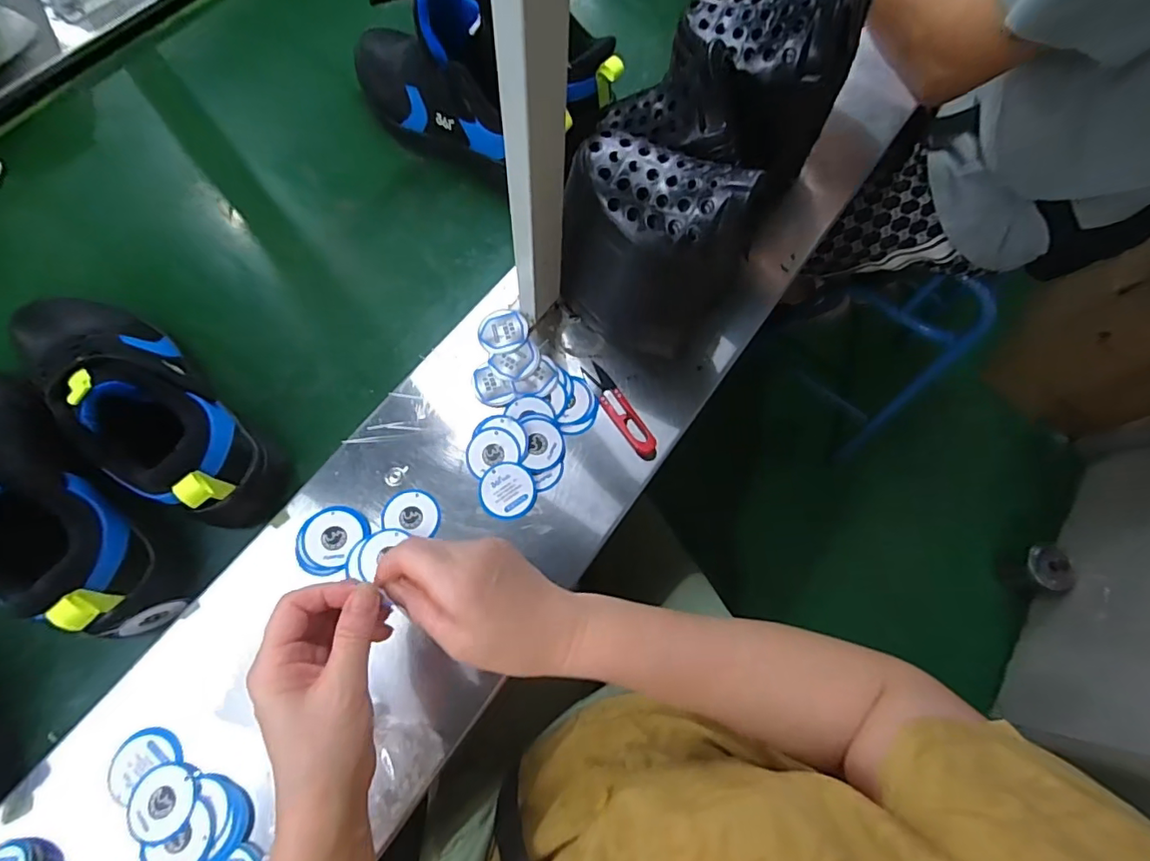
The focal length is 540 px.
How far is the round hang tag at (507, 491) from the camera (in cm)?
47.5
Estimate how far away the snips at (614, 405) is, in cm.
50.7
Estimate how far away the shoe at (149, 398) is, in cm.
45.7
